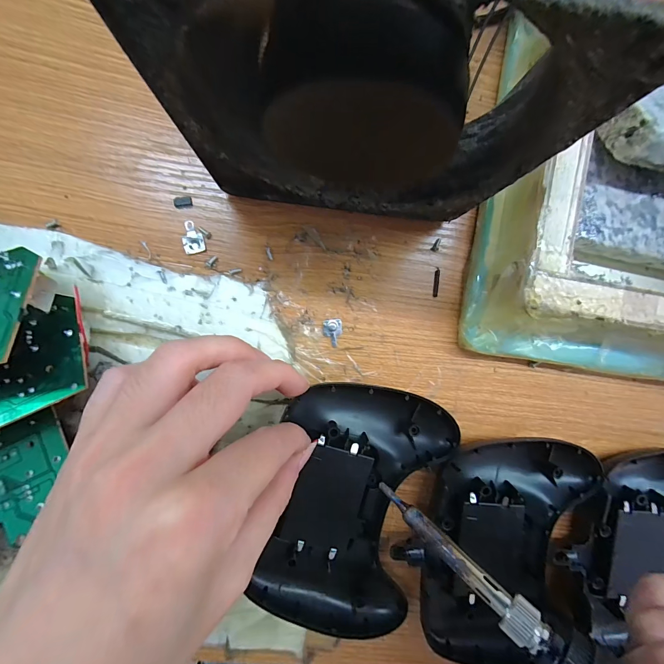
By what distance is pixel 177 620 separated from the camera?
0.292 feet

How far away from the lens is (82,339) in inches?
5.66

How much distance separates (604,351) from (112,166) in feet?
0.887

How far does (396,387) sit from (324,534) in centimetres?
8.4

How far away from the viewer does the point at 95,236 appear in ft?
0.542

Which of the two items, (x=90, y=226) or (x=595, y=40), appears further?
(x=90, y=226)

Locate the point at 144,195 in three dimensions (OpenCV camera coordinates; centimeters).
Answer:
(-9.4, -6.8, 16.6)

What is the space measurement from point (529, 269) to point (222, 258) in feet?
0.477

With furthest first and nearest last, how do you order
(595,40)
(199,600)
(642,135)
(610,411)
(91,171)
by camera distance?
(610,411)
(91,171)
(642,135)
(199,600)
(595,40)

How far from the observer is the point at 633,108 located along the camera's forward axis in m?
0.144

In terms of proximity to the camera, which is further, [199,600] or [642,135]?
[642,135]

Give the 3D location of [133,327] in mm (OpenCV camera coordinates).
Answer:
(-99, -2, 167)

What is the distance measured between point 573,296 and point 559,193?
45 mm

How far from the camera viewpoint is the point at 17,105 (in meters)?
0.158

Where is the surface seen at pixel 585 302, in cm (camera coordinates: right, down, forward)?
(11.2, -1.3, 14.7)

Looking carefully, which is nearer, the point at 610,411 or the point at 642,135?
the point at 642,135

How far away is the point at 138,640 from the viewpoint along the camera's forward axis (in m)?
0.082

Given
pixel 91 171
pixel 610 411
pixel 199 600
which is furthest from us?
pixel 610 411

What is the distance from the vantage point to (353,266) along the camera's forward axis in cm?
17.8

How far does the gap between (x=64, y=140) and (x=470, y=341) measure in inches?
8.82

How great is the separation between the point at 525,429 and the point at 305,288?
0.149 m

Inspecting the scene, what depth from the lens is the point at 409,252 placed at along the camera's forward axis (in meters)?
0.181

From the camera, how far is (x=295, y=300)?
0.576 ft
